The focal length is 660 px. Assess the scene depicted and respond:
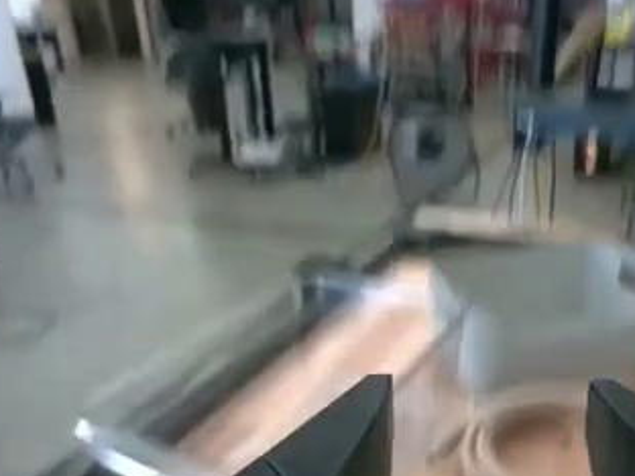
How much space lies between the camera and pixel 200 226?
11.095ft

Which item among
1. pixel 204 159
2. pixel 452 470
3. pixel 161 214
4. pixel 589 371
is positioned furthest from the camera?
pixel 204 159

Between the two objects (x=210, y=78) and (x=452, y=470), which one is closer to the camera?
(x=452, y=470)

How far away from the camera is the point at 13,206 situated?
13.026ft

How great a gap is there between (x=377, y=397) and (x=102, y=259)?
317.1 centimetres

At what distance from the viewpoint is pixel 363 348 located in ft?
1.776

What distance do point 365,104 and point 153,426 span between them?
366.4cm

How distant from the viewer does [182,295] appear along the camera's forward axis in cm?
268.9

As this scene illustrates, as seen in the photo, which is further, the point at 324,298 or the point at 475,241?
the point at 475,241

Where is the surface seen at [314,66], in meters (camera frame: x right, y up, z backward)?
(0.003, 1.047, -4.194)

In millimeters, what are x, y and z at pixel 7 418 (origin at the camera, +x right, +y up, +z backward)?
(-894, -532, -2061)

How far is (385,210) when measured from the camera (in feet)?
10.909

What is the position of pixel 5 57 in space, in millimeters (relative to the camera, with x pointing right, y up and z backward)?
(-1938, 1126, -4658)

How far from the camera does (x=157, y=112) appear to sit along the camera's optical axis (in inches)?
216.90

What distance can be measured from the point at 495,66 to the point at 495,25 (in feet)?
0.746

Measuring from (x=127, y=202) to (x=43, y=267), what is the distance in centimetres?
81.0

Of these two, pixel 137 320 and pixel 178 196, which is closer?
pixel 137 320

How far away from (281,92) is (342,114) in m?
0.551

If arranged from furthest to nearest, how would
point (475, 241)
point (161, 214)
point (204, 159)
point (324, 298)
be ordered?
point (204, 159) > point (161, 214) > point (475, 241) > point (324, 298)

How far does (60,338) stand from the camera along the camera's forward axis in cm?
248.6

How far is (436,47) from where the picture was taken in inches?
152.51

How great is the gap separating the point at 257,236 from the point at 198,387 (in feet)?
8.721

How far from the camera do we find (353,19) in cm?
416.0
